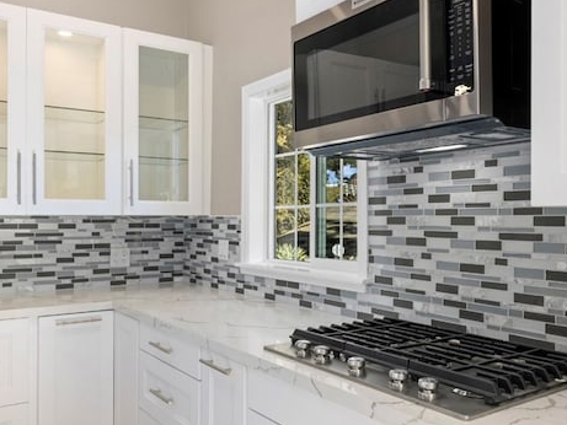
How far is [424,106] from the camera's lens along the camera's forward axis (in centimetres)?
131

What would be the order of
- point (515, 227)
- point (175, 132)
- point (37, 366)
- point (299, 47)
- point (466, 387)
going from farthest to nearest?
point (175, 132)
point (37, 366)
point (299, 47)
point (515, 227)
point (466, 387)

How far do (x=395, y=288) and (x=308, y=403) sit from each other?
0.70 metres

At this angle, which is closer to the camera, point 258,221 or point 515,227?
point 515,227

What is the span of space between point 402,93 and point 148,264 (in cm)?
233

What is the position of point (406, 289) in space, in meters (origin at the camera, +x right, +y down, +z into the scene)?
(0.42, 0.26, 1.87)

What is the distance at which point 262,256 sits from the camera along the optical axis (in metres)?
2.79

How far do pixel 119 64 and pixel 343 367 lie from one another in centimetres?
217

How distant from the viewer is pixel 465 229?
5.45 feet

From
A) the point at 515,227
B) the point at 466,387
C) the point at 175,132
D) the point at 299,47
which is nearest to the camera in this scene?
the point at 466,387

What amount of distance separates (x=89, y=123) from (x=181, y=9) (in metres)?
1.05

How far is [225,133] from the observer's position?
3.01m

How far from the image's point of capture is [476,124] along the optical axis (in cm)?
128

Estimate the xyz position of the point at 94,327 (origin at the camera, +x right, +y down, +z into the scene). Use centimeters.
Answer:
(-87, 53, 255)

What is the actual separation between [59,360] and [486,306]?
1850 mm

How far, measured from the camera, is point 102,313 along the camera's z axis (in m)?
2.57

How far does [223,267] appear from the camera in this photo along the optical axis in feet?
9.89

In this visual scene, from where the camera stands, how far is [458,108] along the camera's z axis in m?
1.24

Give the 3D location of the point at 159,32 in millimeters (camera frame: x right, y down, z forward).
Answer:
(-753, -1094, 3404)

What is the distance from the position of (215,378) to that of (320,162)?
41.3 inches

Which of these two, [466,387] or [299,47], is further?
[299,47]

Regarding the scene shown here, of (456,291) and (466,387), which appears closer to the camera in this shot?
(466,387)

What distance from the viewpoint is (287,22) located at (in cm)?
250
